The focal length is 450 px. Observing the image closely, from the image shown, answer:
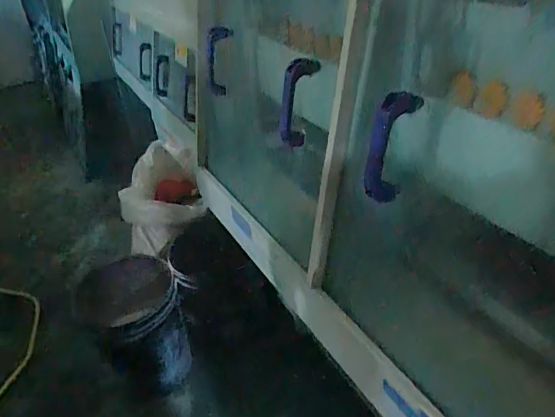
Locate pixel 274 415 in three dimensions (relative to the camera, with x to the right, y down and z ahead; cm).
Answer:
(-0.7, 46.1, 99.9)

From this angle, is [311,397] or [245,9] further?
[311,397]

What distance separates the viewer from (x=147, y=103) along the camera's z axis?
5.915 ft

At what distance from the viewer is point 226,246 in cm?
124.3

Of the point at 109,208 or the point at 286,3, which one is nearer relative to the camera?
the point at 286,3

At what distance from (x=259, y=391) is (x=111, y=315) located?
0.47 m

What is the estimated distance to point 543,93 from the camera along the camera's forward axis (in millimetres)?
592

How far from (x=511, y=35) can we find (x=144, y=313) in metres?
1.06

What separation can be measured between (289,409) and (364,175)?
58.1 centimetres

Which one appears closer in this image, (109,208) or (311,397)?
(311,397)

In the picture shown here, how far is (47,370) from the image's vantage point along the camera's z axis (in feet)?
3.90

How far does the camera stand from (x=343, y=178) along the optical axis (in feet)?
2.33

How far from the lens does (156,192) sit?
1709mm

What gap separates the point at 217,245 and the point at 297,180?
0.30 metres

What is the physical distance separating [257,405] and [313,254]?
1.440 ft

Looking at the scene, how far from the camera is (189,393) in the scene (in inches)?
47.23

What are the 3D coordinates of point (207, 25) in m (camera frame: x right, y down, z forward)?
(-0.132, -0.344, 0.843)

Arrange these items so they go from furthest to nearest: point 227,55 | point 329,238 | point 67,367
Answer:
1. point 67,367
2. point 227,55
3. point 329,238

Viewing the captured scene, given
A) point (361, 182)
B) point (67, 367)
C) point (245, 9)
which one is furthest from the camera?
point (67, 367)

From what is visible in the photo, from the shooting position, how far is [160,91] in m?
1.65

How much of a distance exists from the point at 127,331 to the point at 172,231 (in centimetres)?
37.2

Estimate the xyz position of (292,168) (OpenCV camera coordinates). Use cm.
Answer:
(4.2, -11.1, 125.4)

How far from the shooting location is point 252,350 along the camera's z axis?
106.4 centimetres
